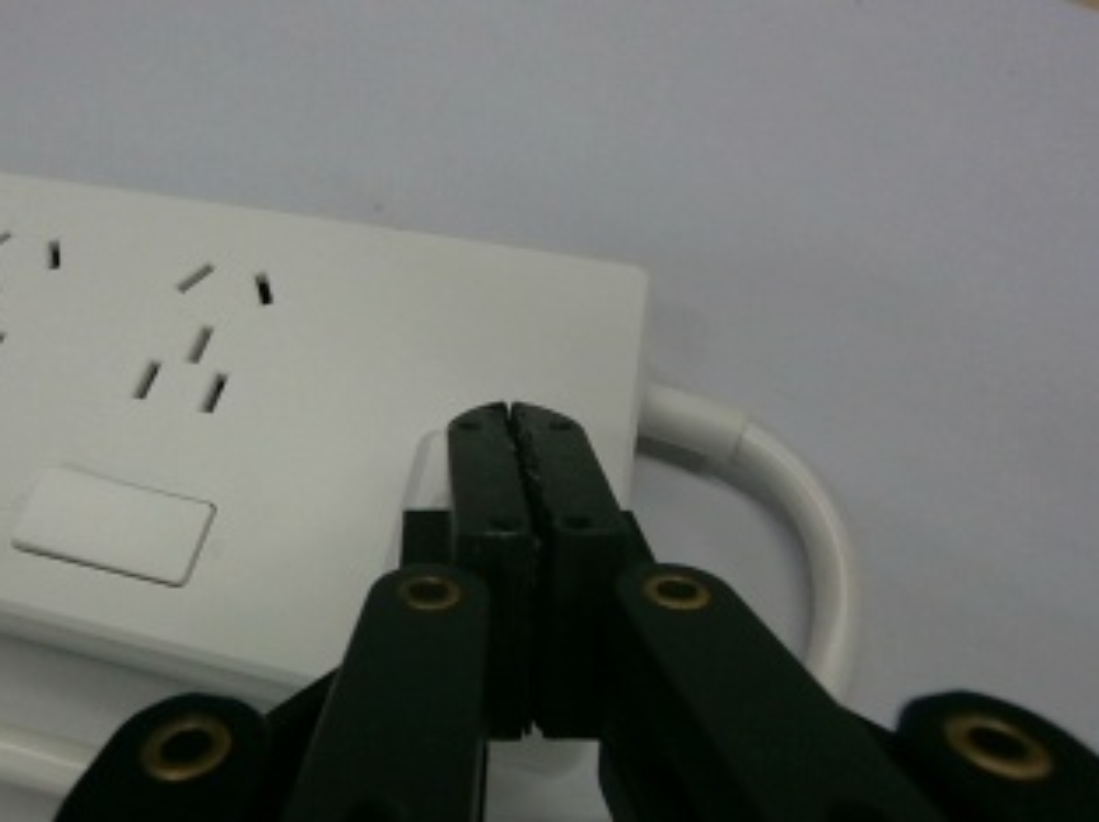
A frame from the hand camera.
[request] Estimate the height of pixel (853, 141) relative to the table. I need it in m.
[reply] Its height is 0.000 metres.
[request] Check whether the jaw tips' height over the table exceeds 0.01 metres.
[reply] Yes
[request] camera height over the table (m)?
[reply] The camera is at 0.133 metres.
